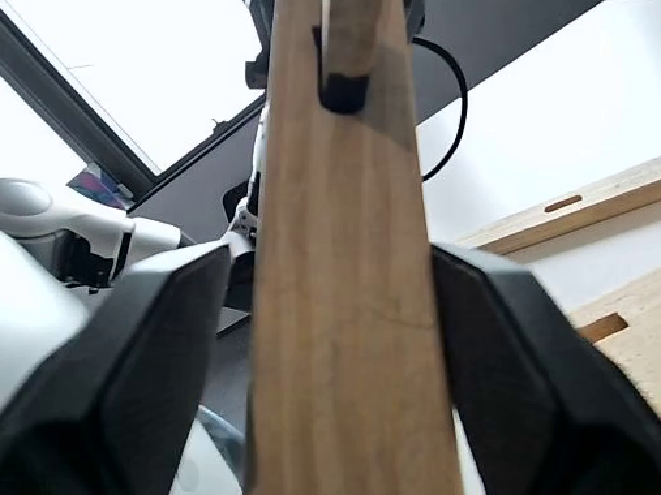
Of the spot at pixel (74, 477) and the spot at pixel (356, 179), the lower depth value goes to the spot at pixel (74, 477).
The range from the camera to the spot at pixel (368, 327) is 0.08m.
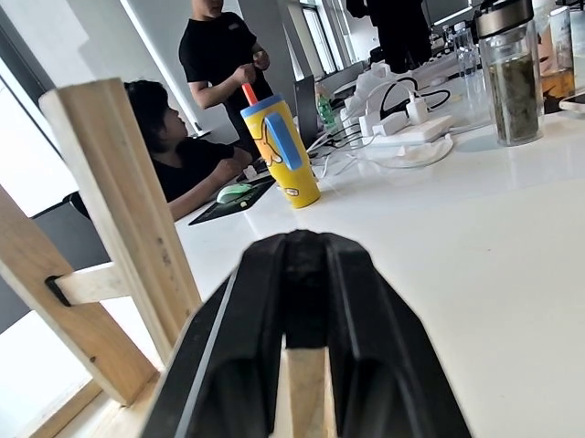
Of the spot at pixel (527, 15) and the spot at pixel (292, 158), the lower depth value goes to the spot at pixel (527, 15).
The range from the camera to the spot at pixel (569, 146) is 0.34m.
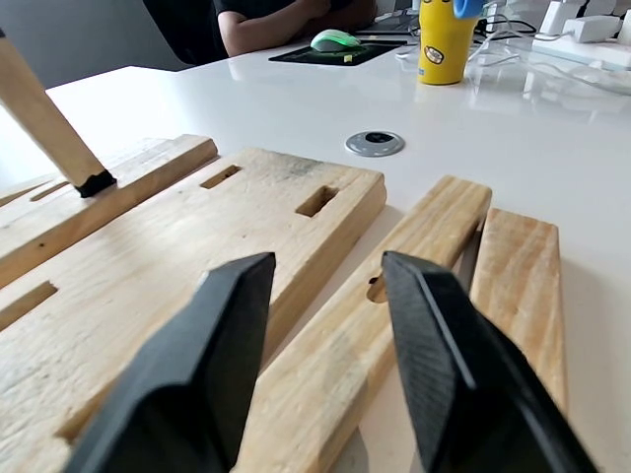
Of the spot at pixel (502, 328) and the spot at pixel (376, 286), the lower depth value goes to the spot at pixel (502, 328).
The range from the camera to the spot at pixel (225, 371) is 0.06m.
